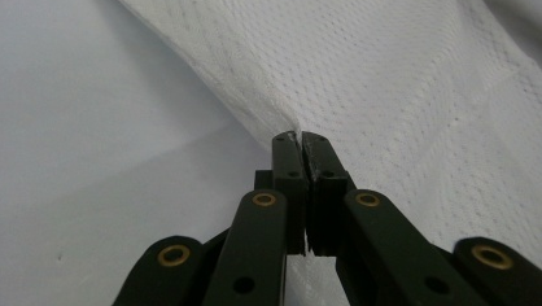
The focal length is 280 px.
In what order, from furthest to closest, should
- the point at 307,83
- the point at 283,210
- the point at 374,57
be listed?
the point at 374,57
the point at 307,83
the point at 283,210

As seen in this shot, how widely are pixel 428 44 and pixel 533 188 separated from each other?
0.12 metres

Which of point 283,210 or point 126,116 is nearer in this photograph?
point 283,210

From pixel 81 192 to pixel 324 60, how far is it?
142mm

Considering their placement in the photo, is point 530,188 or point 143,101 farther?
point 530,188

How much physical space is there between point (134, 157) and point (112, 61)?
4.9 centimetres

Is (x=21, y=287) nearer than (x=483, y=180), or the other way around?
(x=21, y=287)

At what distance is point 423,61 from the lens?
199 mm

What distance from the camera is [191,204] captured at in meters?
0.12

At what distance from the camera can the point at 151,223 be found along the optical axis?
4.29 inches

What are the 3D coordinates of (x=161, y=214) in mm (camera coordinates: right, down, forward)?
(-44, 25, 111)

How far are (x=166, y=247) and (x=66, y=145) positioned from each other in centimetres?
8.0

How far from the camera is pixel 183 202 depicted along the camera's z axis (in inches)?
4.53

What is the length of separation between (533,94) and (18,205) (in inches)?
13.15

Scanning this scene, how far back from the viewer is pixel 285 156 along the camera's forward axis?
0.300 feet

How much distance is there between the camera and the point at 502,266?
5.6cm

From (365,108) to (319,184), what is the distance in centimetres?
10.0

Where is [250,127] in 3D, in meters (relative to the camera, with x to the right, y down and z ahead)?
(-0.009, -0.011, 0.126)

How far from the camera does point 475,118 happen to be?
19.3 centimetres

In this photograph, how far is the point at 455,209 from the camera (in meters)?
0.16

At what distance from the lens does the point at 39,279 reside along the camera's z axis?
9.3 cm

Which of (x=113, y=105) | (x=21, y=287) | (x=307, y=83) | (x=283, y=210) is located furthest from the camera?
(x=307, y=83)

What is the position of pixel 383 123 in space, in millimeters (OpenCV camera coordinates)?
(65, -17, 163)
